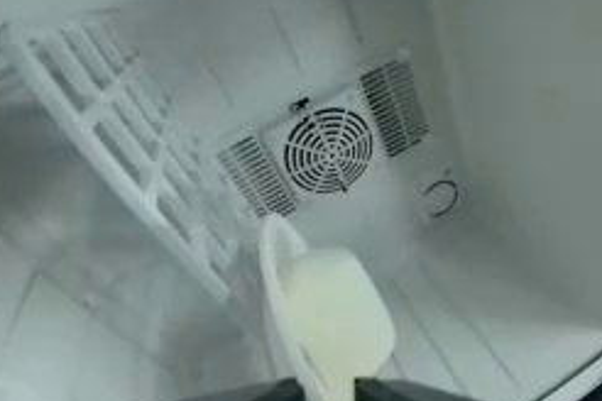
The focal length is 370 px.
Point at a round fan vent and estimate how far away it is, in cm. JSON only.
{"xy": [326, 155], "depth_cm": 31.3}
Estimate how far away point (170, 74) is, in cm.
24.6
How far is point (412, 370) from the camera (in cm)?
32.1
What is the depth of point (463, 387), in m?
0.292
